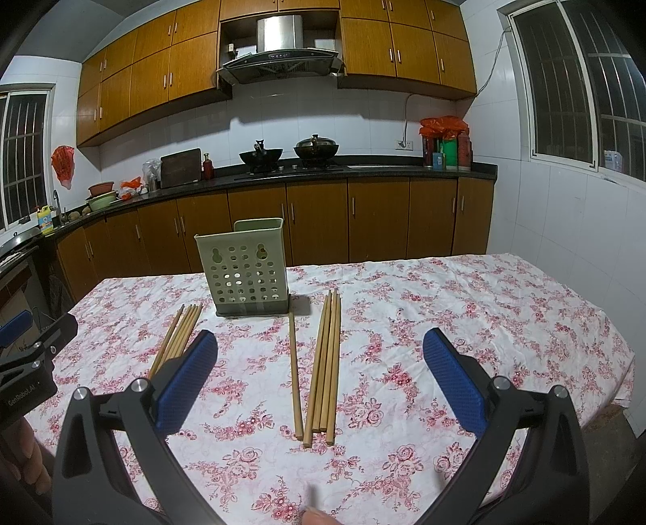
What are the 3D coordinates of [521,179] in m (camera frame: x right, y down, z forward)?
(1.366, -0.574, 1.219)

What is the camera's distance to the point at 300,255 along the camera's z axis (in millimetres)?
1664

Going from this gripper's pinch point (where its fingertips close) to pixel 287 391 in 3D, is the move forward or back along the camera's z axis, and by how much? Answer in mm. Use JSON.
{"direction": "forward", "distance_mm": 126}

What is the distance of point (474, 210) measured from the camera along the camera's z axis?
159.3 cm

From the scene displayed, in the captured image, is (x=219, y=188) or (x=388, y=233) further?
(x=388, y=233)

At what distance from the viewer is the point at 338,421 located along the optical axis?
0.22 metres

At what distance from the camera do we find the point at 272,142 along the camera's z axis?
1.86m

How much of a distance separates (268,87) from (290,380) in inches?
85.42

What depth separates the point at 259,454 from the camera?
0.18 meters

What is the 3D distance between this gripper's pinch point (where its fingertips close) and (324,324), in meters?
0.24

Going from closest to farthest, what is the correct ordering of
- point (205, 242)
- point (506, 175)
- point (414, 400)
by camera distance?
1. point (414, 400)
2. point (205, 242)
3. point (506, 175)

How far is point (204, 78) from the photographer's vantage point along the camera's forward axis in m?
1.27

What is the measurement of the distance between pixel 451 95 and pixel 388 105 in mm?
600

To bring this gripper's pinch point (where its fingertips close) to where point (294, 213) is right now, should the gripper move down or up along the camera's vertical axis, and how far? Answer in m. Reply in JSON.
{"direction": "up", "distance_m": 0.352}

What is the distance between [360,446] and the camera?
188mm

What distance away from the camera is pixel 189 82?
1268mm

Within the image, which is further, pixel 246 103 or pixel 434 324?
pixel 246 103

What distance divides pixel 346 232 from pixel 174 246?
48.54 inches

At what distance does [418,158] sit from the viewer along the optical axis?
77.24 inches

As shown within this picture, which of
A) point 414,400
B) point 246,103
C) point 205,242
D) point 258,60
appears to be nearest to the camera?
point 414,400

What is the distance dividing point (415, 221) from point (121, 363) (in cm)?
171.1

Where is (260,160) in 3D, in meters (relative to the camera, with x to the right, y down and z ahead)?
(-0.419, -0.707, 1.559)

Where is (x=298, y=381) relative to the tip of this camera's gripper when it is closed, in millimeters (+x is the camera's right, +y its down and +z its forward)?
(-29, 102, 141)

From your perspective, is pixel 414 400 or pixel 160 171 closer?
pixel 414 400

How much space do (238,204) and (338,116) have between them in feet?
3.69

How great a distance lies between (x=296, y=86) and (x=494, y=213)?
191.1 cm

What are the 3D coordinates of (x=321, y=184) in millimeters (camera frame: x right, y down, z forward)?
(3, -490, 1485)
